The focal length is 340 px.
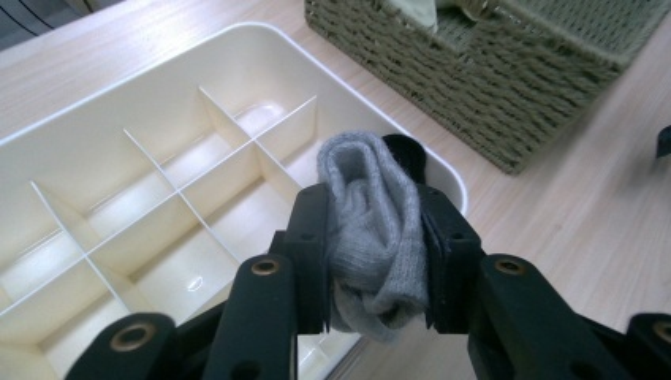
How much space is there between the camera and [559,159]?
302 mm

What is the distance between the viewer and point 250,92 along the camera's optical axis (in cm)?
28.3

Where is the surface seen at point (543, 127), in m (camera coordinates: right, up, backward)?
(0.147, 0.043, -0.239)

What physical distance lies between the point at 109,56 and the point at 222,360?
0.364 m

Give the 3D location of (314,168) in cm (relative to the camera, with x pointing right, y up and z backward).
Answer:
(-1.6, 1.6, -27.3)

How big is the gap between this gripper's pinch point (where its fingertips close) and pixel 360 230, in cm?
2.0

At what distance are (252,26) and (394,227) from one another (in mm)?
205

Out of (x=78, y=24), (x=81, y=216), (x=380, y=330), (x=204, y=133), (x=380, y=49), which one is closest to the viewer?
(x=380, y=330)

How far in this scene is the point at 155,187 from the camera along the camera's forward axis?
0.253m

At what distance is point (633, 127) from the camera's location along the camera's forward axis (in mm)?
327

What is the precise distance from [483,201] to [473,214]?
0.015m

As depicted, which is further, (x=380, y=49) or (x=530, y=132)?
(x=380, y=49)

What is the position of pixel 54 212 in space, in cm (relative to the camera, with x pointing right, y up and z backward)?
(-16.0, -1.4, -19.4)

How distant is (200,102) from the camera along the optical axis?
0.253 m

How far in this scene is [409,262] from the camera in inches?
3.24

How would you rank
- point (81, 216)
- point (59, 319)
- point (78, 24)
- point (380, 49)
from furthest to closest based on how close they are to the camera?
point (78, 24), point (380, 49), point (81, 216), point (59, 319)

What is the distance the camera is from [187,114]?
0.253m

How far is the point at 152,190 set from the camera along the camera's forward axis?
0.252 meters

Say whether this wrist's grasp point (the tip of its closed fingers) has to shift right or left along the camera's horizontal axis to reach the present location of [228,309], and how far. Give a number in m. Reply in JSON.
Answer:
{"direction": "left", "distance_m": 0.029}

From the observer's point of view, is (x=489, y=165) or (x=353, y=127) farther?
(x=489, y=165)

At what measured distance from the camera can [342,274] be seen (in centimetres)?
8.9

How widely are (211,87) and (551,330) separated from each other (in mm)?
255

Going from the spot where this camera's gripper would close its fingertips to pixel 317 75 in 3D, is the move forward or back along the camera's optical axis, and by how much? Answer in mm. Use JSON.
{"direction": "forward", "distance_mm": 118}

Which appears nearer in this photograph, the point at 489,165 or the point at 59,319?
the point at 59,319

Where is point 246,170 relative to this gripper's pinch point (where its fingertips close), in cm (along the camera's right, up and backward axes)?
(-7.3, 2.0, -13.0)

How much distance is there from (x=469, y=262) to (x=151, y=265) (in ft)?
0.716

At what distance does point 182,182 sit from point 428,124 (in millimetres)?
211
